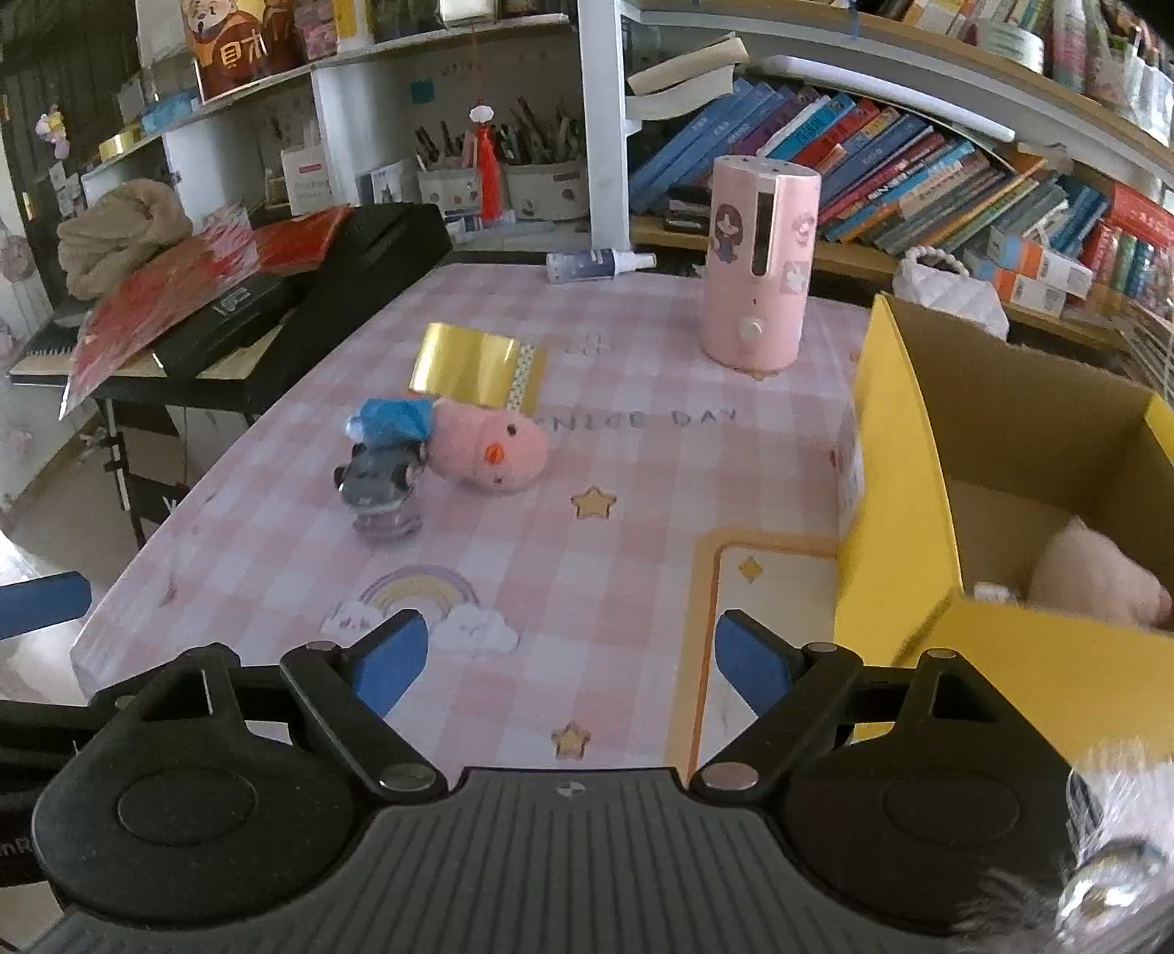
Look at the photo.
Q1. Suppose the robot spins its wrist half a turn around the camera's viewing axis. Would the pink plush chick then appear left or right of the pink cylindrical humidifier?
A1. right

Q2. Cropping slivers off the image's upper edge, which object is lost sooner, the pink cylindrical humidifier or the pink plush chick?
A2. the pink cylindrical humidifier

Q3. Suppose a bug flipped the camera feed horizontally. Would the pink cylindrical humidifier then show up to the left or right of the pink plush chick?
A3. left

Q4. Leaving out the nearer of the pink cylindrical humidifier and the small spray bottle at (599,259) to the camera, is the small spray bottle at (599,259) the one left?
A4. yes

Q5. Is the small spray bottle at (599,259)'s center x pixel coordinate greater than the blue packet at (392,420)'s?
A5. yes

